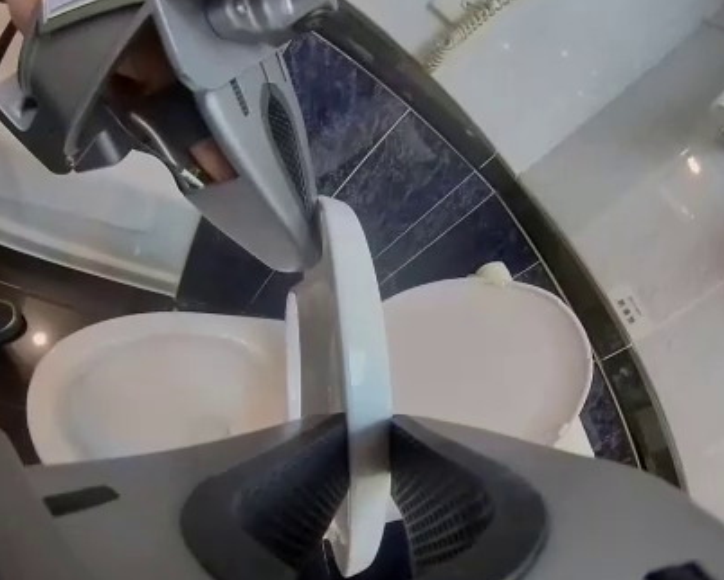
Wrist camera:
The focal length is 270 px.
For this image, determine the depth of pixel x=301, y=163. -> 13.7 centimeters
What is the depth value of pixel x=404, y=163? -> 53.4 centimeters
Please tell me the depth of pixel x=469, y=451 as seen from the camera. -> 7.2 centimeters
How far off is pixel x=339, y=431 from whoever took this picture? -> 10.1 centimeters
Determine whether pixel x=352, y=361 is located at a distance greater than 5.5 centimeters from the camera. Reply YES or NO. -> YES
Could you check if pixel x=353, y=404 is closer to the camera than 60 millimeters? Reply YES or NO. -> NO
